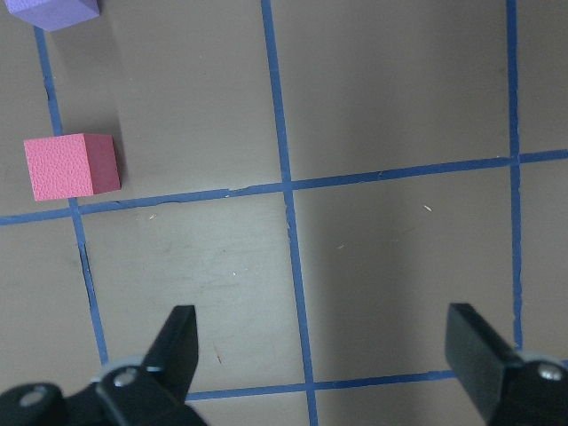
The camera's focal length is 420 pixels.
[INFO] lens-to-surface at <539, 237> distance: 44.4 centimetres
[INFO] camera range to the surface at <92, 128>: 44.5 centimetres
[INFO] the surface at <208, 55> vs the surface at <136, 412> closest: the surface at <136, 412>
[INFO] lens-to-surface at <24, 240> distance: 47.0 centimetres
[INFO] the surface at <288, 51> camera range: 42.4 centimetres
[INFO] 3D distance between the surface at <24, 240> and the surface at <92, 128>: 15.3 centimetres
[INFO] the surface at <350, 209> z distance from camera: 44.8 centimetres
